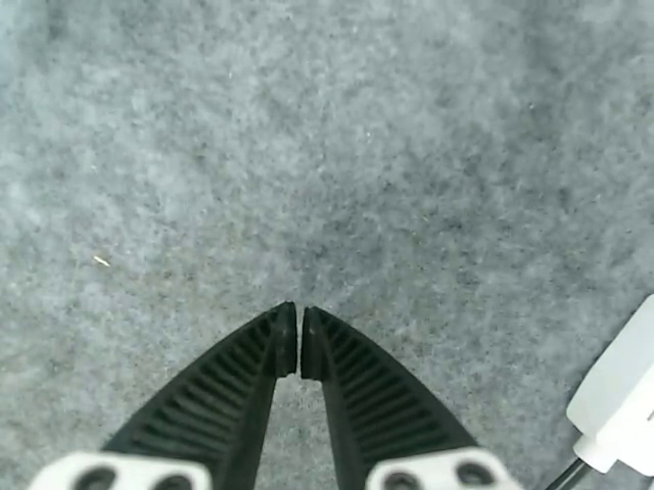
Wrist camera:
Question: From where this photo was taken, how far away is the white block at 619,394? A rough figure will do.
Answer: Roughly 14 centimeters

